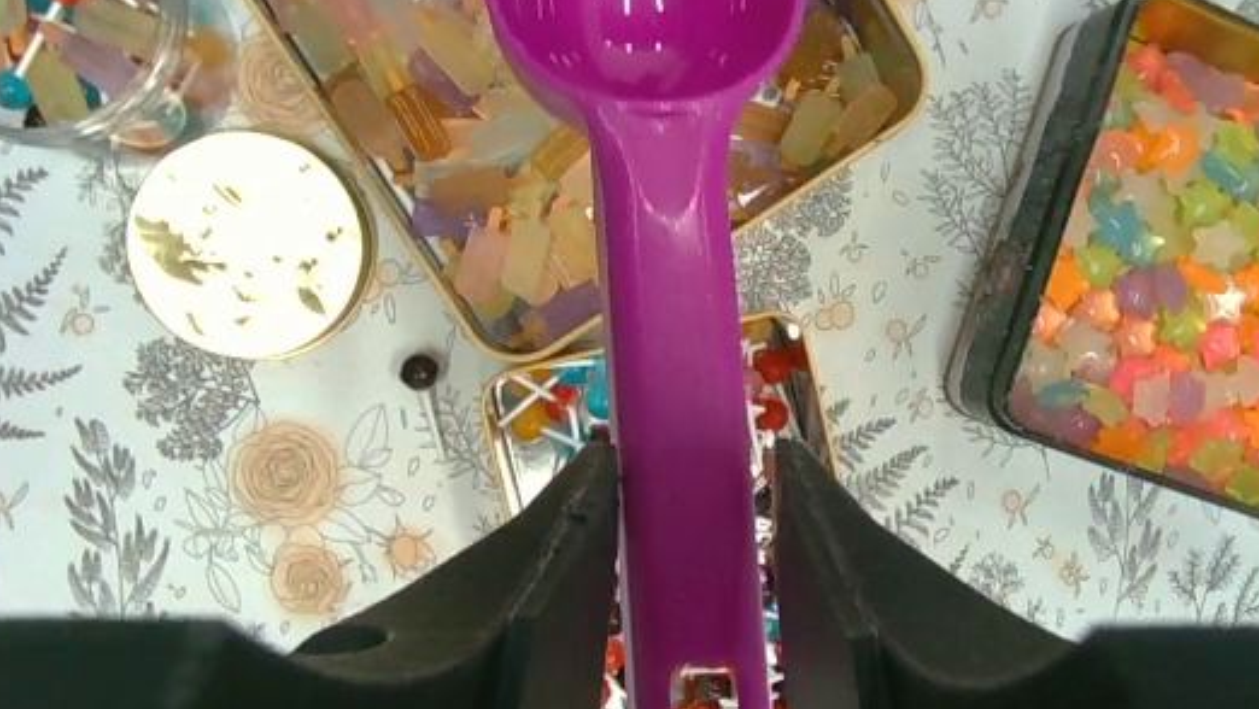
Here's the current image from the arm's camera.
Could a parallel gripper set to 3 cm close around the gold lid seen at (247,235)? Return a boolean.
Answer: False
